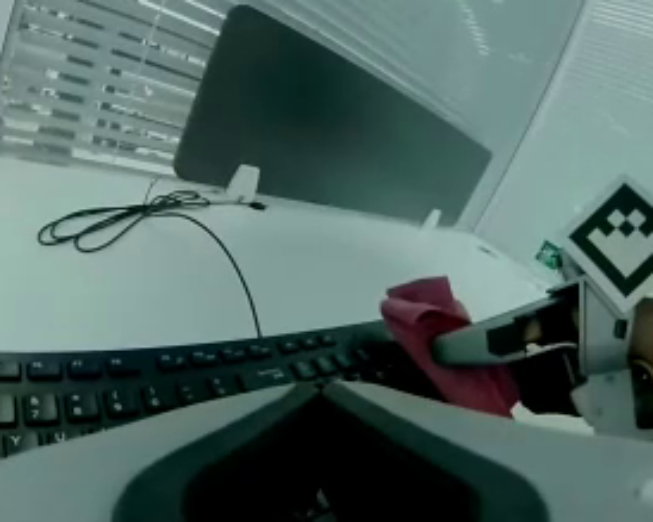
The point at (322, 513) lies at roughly 0.168 m from the camera.
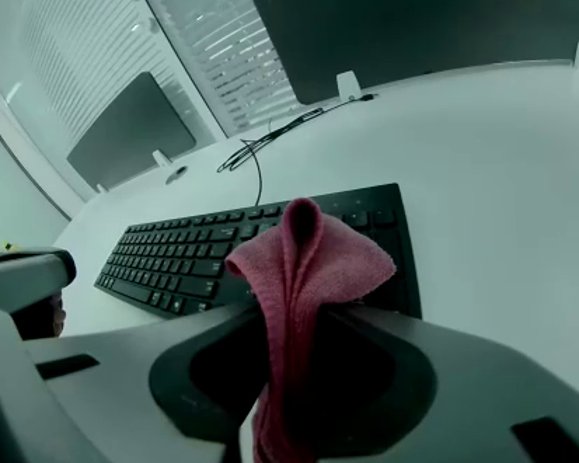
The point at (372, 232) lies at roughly 0.145 m from the camera.
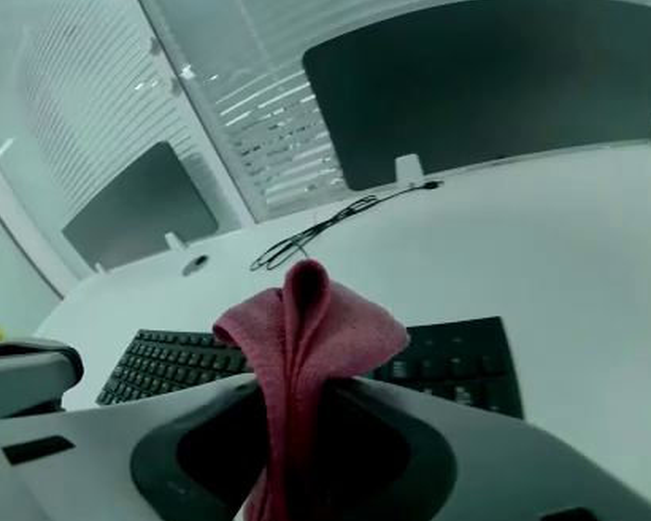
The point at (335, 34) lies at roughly 0.289 m from the camera.
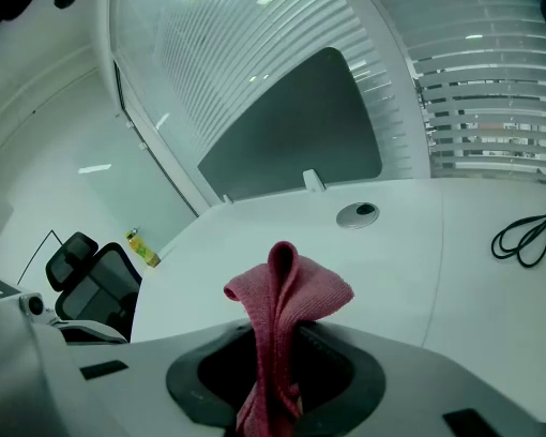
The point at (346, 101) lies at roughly 0.225 m from the camera.
